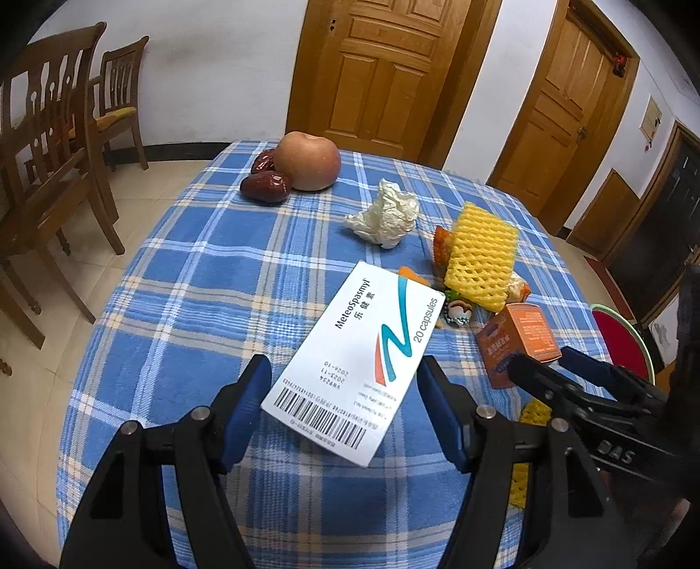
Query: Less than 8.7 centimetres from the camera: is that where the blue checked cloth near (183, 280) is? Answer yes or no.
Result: No
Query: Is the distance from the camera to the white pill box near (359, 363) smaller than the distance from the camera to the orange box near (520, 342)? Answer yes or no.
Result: Yes
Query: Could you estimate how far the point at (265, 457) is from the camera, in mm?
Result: 117
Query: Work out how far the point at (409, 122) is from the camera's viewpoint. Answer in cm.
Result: 145.4
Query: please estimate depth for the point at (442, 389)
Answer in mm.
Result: 87
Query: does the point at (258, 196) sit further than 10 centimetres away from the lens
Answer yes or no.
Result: Yes
